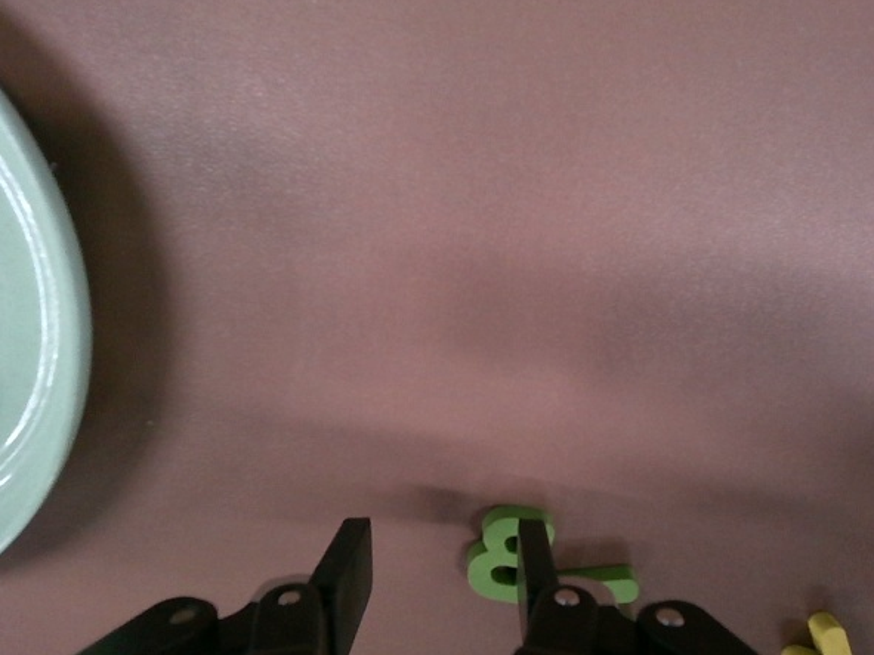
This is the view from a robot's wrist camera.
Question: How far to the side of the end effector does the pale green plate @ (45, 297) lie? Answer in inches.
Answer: left by 3.9 in

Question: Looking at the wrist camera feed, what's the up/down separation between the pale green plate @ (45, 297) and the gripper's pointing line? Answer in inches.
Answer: up by 3.1 in

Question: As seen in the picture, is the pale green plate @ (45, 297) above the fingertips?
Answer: yes

